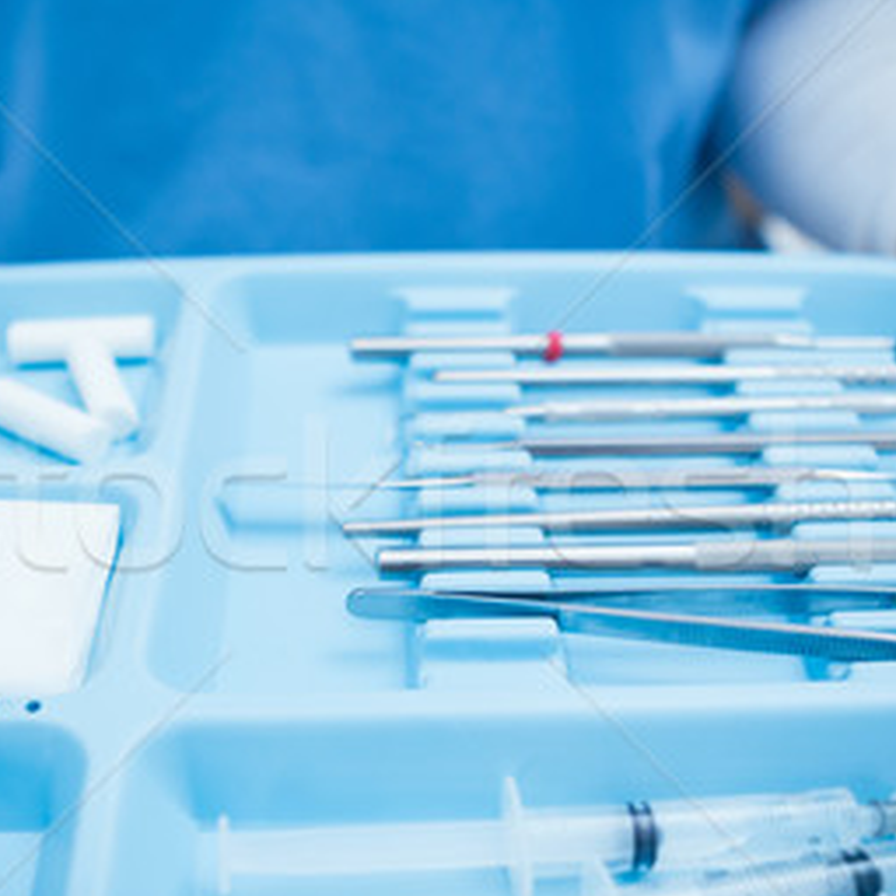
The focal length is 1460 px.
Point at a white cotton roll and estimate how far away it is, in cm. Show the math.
Position in the image: (92, 330)
Edges: (8, 341), (155, 334)
Span in pixels = √((155 - 8)² + (341 - 334)²) = 147 px
Actual span ≈ 3.2 cm
Depth = focal length · actual span / span in pixels = 1460 · 3.2 / 147 = 31.8 cm
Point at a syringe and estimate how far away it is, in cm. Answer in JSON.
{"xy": [673, 831], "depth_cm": 24.3}
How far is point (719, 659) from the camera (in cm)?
26.3
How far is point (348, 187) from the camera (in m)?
0.374
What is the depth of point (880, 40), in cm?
39.4
